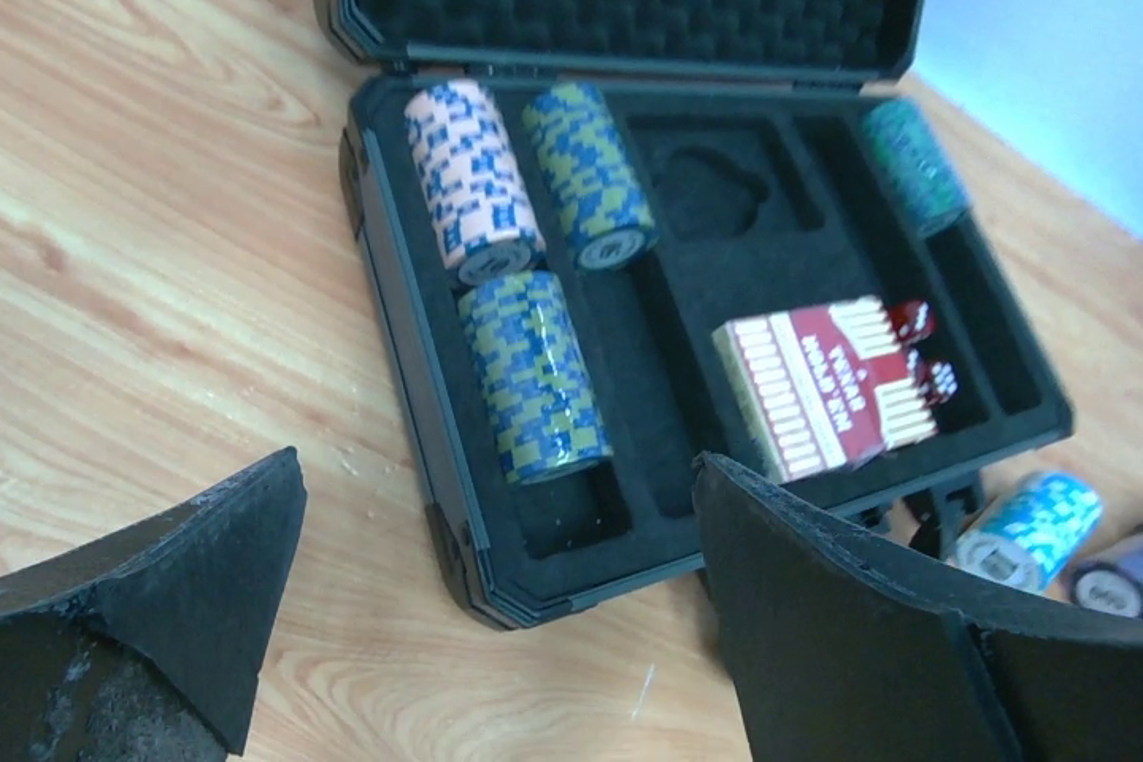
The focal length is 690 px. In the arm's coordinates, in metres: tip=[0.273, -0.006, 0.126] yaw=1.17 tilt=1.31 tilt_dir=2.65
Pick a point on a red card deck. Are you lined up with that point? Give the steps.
Red card deck: pixel (813, 381)
Going straight down, the gripper lands at: (390, 555)
Gap right in the picture ≈ 0.154 m
Gap up in the picture ≈ 0.070 m
Picture right, in the arm's axes = (cos(yaw), sin(yaw)) = (cos(1.17), sin(1.17)) = (0.390, 0.921)
Picture up, in the arm's axes = (-sin(yaw), cos(yaw)) = (-0.921, 0.390)
Move = gap right * picture right + gap up * picture up = 0.154 * (0.390, 0.921) + 0.070 * (-0.921, 0.390) = (-0.004, 0.169) m
Target = tip + move = (0.273, -0.006) + (-0.004, 0.169) = (0.269, 0.163) m
Length of the move = sqrt((-0.004)^2 + 0.169^2) = 0.169 m
Lined up (within 0.02 m)? 0.169 >= 0.02, so no
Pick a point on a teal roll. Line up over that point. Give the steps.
Teal roll: pixel (915, 159)
Going straight down, the gripper lands at: (390, 555)
Gap right in the picture ≈ 0.245 m
Gap up in the picture ≈ 0.207 m
Picture right, in the arm's axes = (cos(yaw), sin(yaw)) = (cos(1.17), sin(1.17)) = (0.390, 0.921)
Picture up, in the arm's axes = (-sin(yaw), cos(yaw)) = (-0.921, 0.390)
Move = gap right * picture right + gap up * picture up = 0.245 * (0.390, 0.921) + 0.207 * (-0.921, 0.390) = (-0.095, 0.306) m
Target = tip + move = (0.273, -0.006) + (-0.095, 0.306) = (0.178, 0.300) m
Length of the move = sqrt((-0.095)^2 + 0.306^2) = 0.320 m
Lined up already (within 0.02 m)? 0.320 >= 0.02, so no
